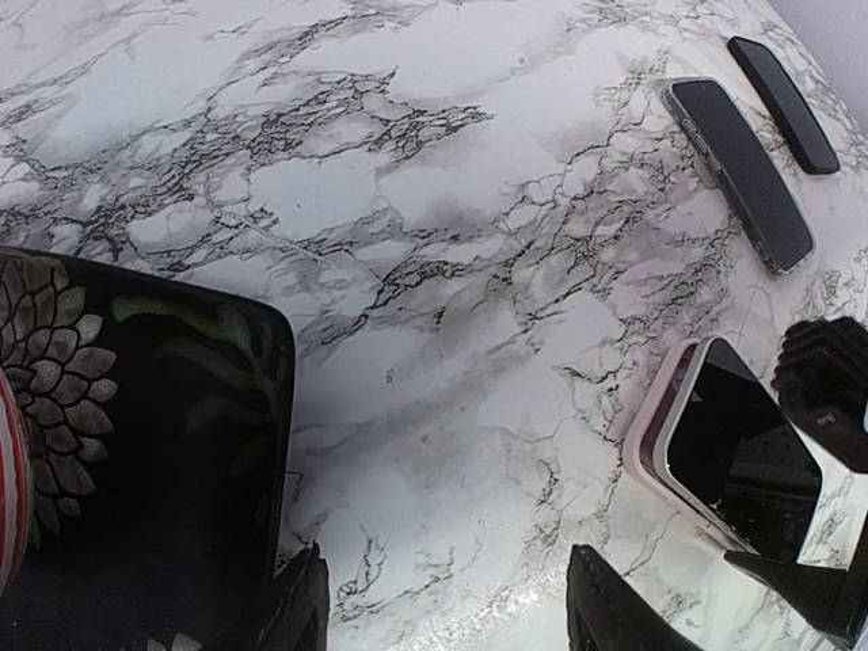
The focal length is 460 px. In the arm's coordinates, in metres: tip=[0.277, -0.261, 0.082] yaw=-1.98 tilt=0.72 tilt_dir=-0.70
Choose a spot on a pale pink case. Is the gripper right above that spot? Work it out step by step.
Pale pink case: pixel (648, 437)
Where the gripper would land: (399, 523)
Gap right in the image ≈ 0.099 m
Gap up in the image ≈ 0.029 m
Image right, in the arm's axes = (cos(yaw), sin(yaw)) = (cos(-1.98), sin(-1.98)) = (-0.398, -0.917)
Image up, in the arm's axes = (-sin(yaw), cos(yaw)) = (0.917, -0.398)
Move = gap right * image right + gap up * image up = 0.099 * (-0.398, -0.917) + 0.029 * (0.917, -0.398) = (-0.013, -0.102) m
Target = tip + move = (0.277, -0.261) + (-0.013, -0.102) = (0.264, -0.363) m
Length of the move = sqrt((-0.013)^2 + (-0.102)^2) = 0.103 m
Lined up (within 0.02 m)? 0.103 >= 0.02, so no
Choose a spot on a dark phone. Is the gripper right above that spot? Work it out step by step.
Dark phone: pixel (738, 158)
Where the gripper would land: (399, 523)
Gap right in the image ≈ 0.222 m
Gap up in the image ≈ 0.203 m
Image right, in the arm's axes = (cos(yaw), sin(yaw)) = (cos(-1.98), sin(-1.98)) = (-0.398, -0.917)
Image up, in the arm's axes = (-sin(yaw), cos(yaw)) = (0.917, -0.398)
Move = gap right * image right + gap up * image up = 0.222 * (-0.398, -0.917) + 0.203 * (0.917, -0.398) = (0.098, -0.284) m
Target = tip + move = (0.277, -0.261) + (0.098, -0.284) = (0.375, -0.545) m
Length of the move = sqrt(0.098^2 + (-0.284)^2) = 0.300 m
Lined up (within 0.02 m)? 0.300 >= 0.02, so no
